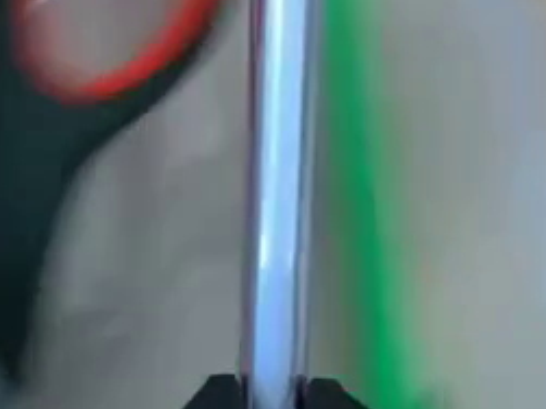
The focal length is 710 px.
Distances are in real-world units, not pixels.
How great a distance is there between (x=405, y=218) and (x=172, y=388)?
6.4 centimetres

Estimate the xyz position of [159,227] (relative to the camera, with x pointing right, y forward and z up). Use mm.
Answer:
(-20, 124, -4)

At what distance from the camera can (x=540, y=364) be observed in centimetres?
17.6

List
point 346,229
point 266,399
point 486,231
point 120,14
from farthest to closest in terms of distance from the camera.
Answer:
1. point 486,231
2. point 346,229
3. point 120,14
4. point 266,399

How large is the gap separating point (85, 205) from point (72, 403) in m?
0.033

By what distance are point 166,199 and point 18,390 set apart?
0.042 m

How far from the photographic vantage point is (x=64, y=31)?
0.109 metres

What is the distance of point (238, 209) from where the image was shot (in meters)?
0.133

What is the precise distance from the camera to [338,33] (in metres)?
0.148

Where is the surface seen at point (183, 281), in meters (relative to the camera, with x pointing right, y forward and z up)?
(-0.016, 0.126, -0.014)

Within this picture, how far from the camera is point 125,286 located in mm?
120

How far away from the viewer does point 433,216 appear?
160mm

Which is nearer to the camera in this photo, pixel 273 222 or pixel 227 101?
pixel 273 222

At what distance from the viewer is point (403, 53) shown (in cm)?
15.7

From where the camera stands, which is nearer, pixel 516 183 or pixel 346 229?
pixel 346 229

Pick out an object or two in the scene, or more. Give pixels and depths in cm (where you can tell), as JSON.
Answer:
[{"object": "clear-barrelled pen", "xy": [279, 146]}, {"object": "green pen", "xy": [368, 214], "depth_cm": 14.9}]

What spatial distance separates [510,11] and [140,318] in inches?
4.48

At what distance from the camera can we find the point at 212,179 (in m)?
0.131
